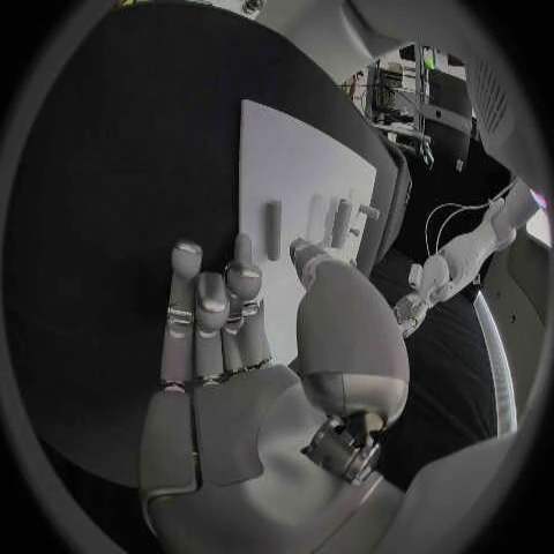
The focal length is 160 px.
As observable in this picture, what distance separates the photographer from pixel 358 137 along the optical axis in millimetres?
213

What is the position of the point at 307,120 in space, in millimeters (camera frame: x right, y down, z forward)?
(39, -139, 137)

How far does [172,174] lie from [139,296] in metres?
0.084

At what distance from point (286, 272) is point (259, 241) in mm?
65

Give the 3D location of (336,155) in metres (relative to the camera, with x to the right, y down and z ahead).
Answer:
(0.092, -0.139, 0.187)

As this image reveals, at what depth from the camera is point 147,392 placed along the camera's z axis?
0.134m

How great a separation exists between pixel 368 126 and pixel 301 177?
0.225 meters

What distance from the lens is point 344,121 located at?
0.175m

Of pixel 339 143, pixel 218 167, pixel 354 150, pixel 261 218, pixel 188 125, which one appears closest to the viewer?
pixel 188 125

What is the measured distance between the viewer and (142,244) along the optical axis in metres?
0.092

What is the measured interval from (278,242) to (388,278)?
2.339m

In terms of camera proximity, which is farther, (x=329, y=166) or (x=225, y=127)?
(x=329, y=166)

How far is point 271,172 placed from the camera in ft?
0.449

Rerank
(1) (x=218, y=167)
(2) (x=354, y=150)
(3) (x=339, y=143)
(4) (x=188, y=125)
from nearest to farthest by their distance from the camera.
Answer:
(4) (x=188, y=125), (1) (x=218, y=167), (3) (x=339, y=143), (2) (x=354, y=150)

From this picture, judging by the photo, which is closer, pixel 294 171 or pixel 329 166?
pixel 294 171

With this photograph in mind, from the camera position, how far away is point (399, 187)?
70.7 centimetres

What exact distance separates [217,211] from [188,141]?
53mm

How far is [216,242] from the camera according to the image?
0.441 feet

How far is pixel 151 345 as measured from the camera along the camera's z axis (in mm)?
122

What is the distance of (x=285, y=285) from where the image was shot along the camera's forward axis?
0.219m

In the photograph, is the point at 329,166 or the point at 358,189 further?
the point at 358,189

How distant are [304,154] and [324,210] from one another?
0.082 metres

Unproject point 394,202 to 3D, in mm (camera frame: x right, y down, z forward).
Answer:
(754, -365, 749)
